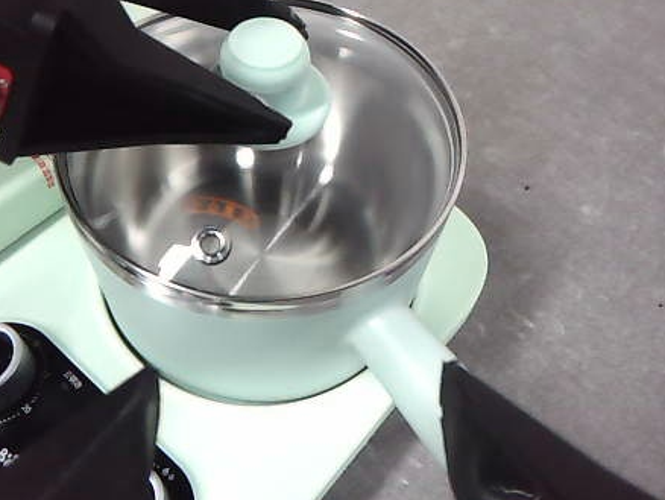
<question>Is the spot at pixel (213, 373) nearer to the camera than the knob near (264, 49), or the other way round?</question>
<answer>The knob near (264, 49)</answer>
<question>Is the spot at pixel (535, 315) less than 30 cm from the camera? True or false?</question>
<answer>False</answer>
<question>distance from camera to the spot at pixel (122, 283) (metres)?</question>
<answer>0.238 m</answer>
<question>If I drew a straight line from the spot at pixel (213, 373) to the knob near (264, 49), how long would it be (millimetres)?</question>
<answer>127 mm</answer>
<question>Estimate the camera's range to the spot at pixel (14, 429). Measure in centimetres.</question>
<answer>28.0 cm</answer>
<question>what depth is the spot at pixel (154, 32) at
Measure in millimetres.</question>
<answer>288 mm</answer>
